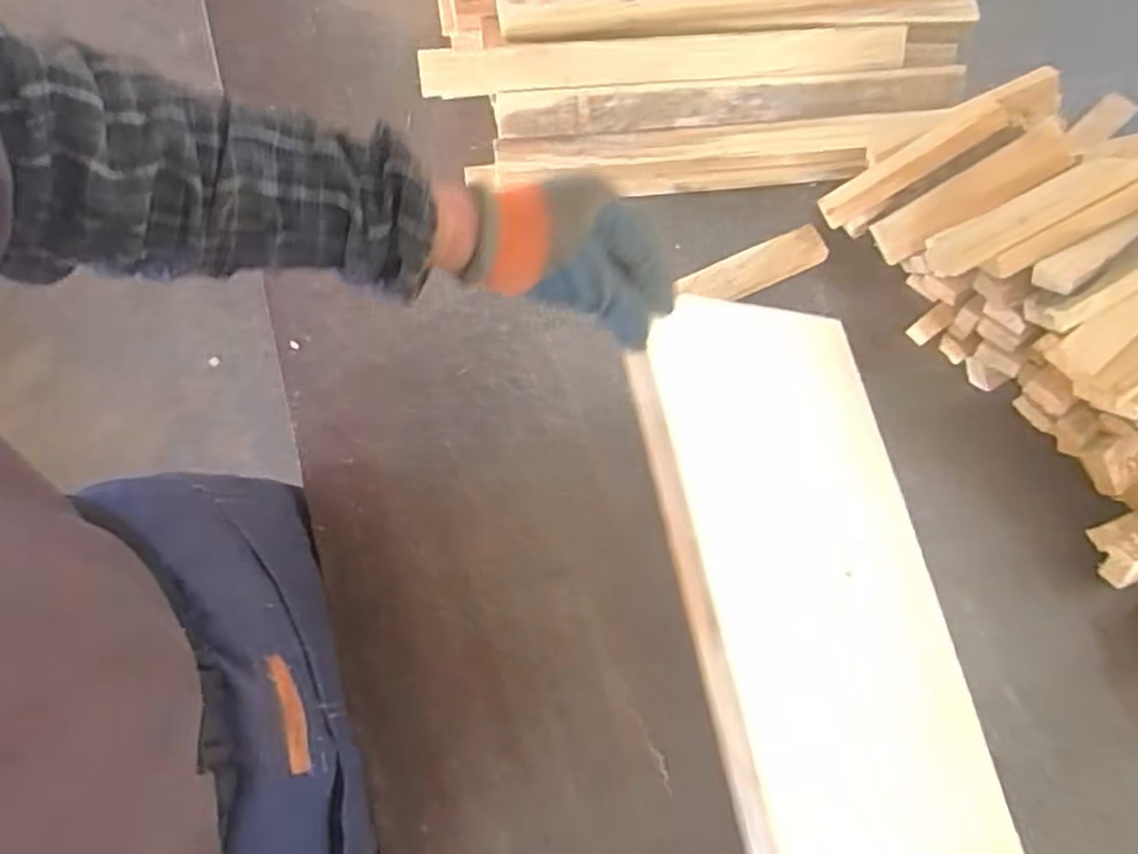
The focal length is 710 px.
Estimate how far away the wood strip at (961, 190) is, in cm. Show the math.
Opposite edges: (879, 250), (1066, 138)
Actual size: about 18.7 cm
Size in pixels = sqrt((1066 - 879)^2 + (250 - 138)^2) = 218 px
Distance = focal length * actual size / size in pixels = 710 * 18.7 / 218 = 60.9 cm
